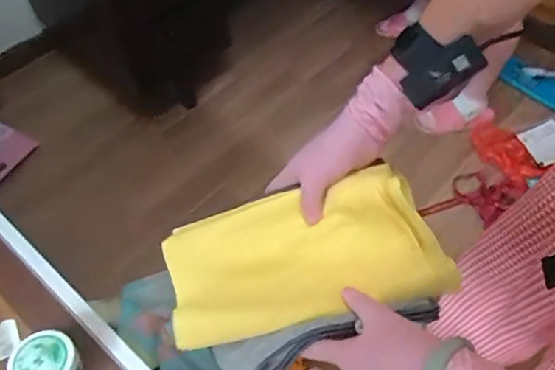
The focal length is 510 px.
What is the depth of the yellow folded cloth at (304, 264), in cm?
51.2
